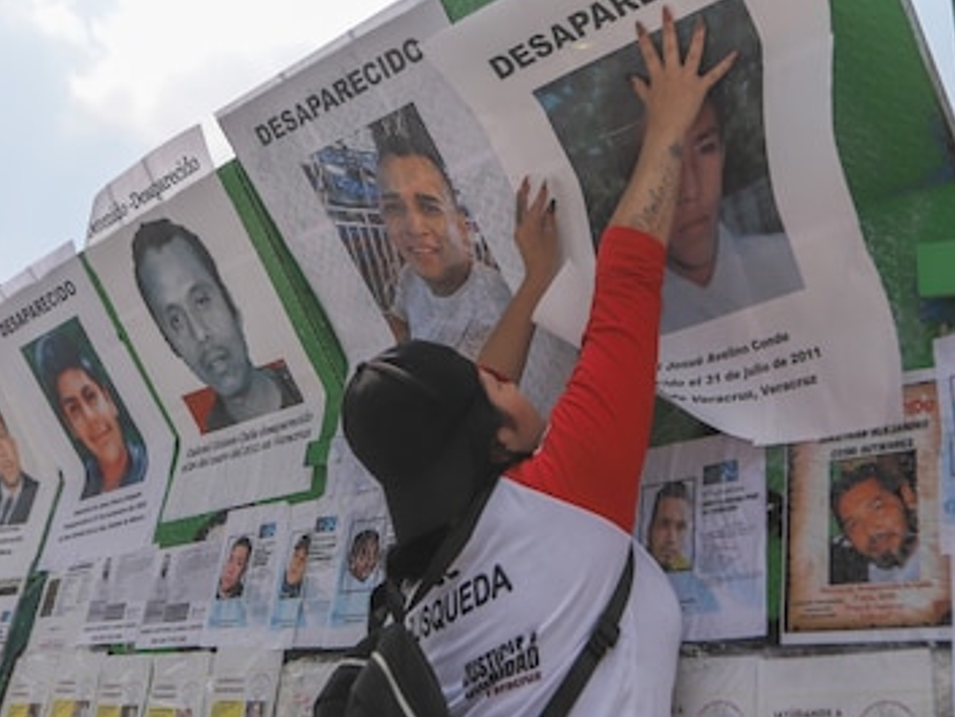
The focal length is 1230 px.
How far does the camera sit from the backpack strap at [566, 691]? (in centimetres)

122.3

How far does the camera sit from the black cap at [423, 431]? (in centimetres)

130.3

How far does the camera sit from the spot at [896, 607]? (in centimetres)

127.3

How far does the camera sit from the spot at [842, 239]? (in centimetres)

136.4

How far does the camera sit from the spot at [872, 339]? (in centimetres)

135.6

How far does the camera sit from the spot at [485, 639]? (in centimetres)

125.3

